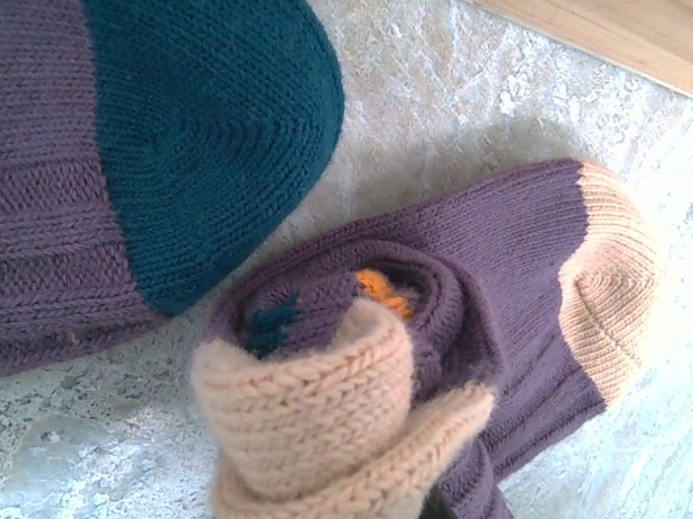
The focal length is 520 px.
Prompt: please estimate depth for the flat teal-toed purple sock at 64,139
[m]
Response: 0.078

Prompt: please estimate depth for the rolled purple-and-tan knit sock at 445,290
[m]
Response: 0.100

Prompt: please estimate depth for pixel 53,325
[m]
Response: 0.081

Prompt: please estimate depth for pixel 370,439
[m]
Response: 0.065

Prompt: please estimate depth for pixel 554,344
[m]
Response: 0.145

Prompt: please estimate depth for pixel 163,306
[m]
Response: 0.089

